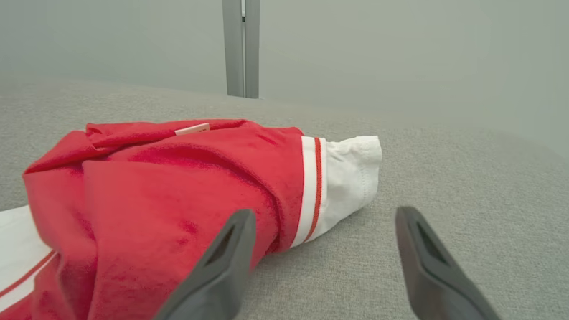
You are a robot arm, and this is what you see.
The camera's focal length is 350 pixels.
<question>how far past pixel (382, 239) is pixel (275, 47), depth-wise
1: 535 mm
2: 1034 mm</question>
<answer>1: 535 mm</answer>
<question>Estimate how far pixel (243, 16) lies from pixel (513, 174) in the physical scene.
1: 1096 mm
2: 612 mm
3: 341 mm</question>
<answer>2: 612 mm</answer>
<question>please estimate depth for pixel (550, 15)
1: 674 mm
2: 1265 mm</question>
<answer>1: 674 mm</answer>
